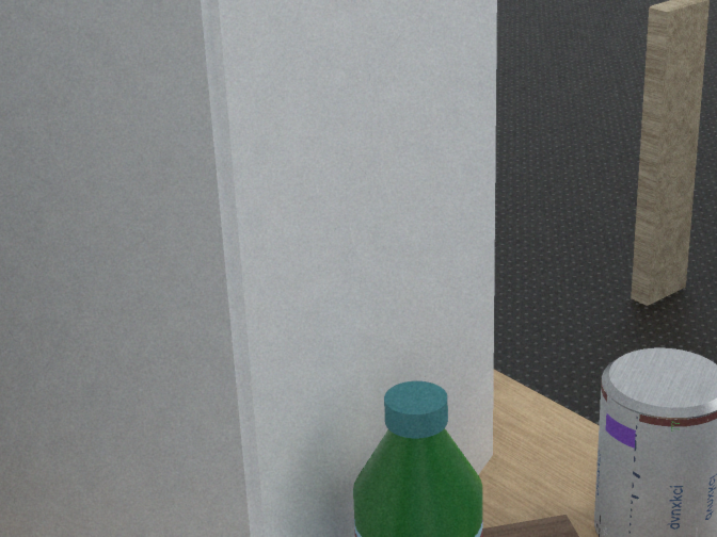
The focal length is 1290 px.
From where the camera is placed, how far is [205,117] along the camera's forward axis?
494 mm

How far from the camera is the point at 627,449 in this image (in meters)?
0.72

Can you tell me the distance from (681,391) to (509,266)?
7.388 feet

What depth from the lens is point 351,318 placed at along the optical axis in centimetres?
62.6

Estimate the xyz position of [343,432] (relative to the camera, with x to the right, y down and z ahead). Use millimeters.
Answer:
(-8, 81, 640)

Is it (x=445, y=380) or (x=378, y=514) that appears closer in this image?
(x=378, y=514)

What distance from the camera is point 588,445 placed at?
0.87m

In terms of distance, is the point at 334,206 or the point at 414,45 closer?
the point at 334,206

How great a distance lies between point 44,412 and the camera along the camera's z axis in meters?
0.61

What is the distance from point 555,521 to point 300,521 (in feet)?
0.67

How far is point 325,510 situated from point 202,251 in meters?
0.18

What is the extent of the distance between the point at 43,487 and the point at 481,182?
300 mm

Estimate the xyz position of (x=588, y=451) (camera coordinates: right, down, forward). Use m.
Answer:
(0.154, 0.122, 0.860)

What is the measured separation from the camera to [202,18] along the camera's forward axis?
1.560ft

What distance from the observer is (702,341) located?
2620mm

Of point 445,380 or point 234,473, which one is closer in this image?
point 234,473

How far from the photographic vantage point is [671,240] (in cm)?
273.6
